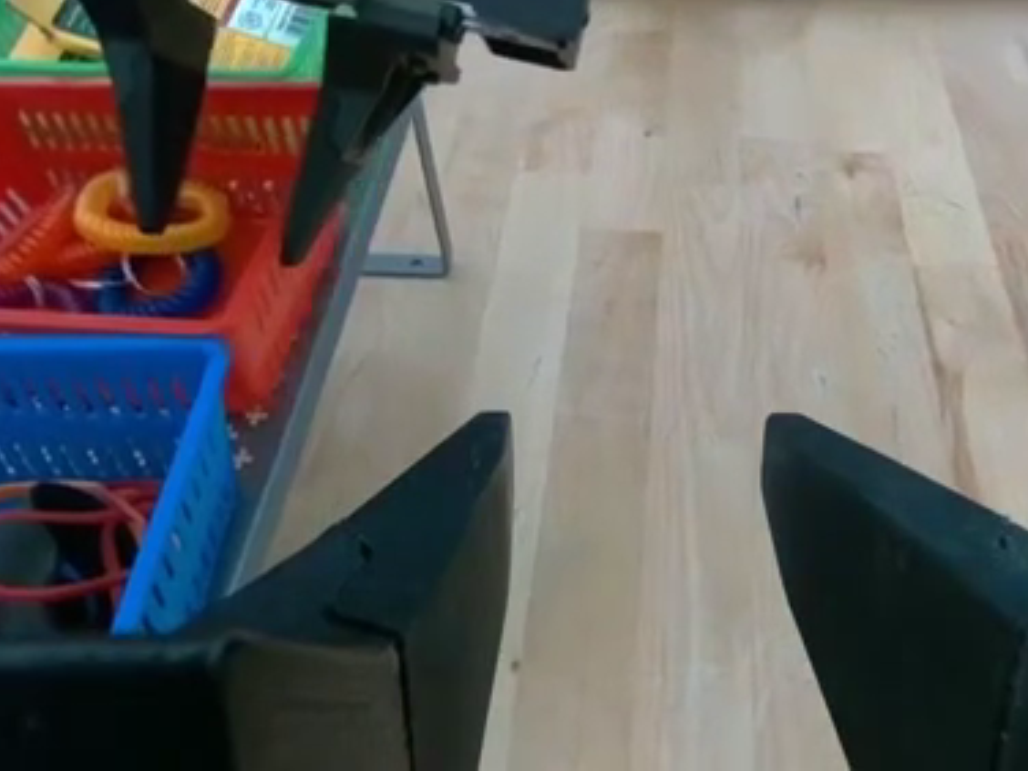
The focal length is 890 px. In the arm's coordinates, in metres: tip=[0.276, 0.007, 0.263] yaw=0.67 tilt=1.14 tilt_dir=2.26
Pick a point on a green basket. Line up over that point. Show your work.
Green basket: pixel (9, 20)
Spot straight below the gripper: below the image
Error right in the image ≈ -0.231 m
Error up in the image ≈ 0.258 m
Image right, in the arm's axes = (cos(yaw), sin(yaw)) = (cos(0.67), sin(0.67)) = (0.784, 0.621)
Image up, in the arm's axes = (-sin(yaw), cos(yaw)) = (-0.621, 0.784)
Move = error right × image right + error up × image up = -0.231 × (0.784, 0.621) + 0.258 × (-0.621, 0.784) = (-0.341, 0.059) m
New position = tip + move = (0.276, 0.007) + (-0.341, 0.059) = (-0.065, 0.066) m
Distance to move = √((-0.341)² + 0.059²) = 0.346 m
Lined up already (within 0.02 m)? 0.346 ≥ 0.02, so no
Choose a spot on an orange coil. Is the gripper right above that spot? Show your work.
Orange coil: pixel (110, 231)
Spot straight below the gripper: below the image
Error right in the image ≈ -0.171 m
Error up in the image ≈ 0.169 m
Image right, in the arm's axes = (cos(yaw), sin(yaw)) = (cos(0.67), sin(0.67)) = (0.784, 0.621)
Image up, in the arm's axes = (-sin(yaw), cos(yaw)) = (-0.621, 0.784)
Move = error right × image right + error up × image up = -0.171 × (0.784, 0.621) + 0.169 × (-0.621, 0.784) = (-0.239, 0.026) m
New position = tip + move = (0.276, 0.007) + (-0.239, 0.026) = (0.037, 0.033) m
Distance to move = √((-0.239)² + 0.026²) = 0.240 m
Lined up (within 0.02 m)? 0.240 ≥ 0.02, so no
